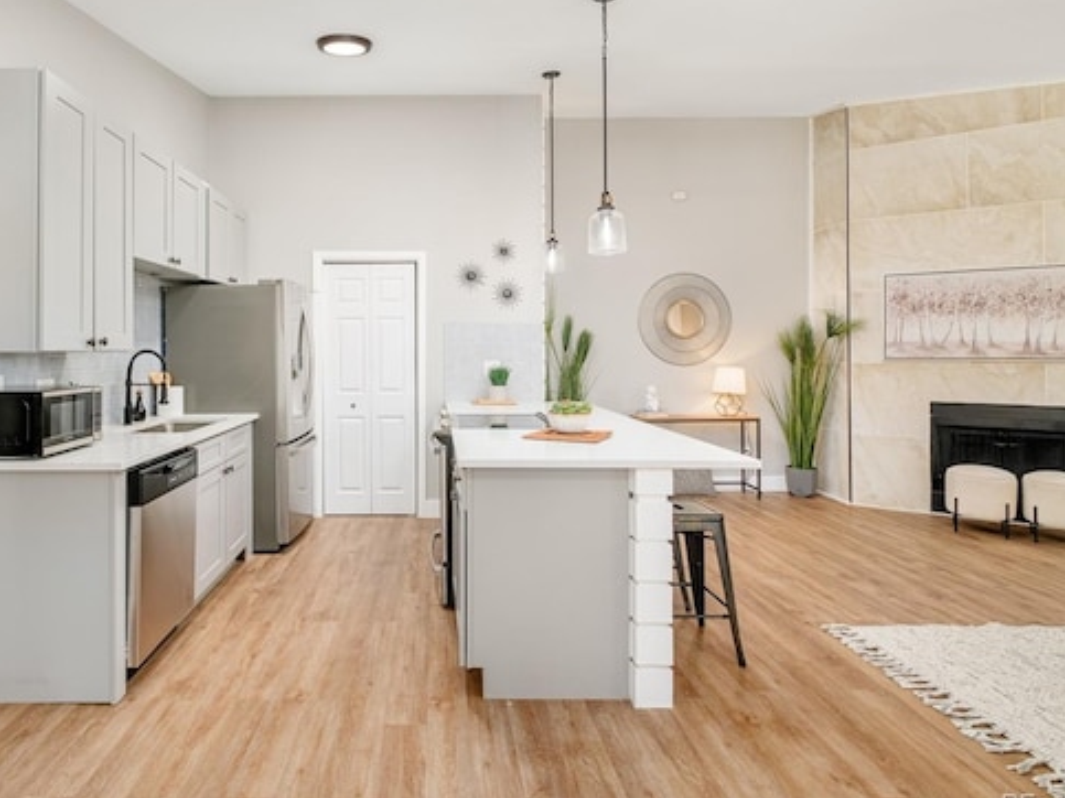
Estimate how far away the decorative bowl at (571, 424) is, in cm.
307.2
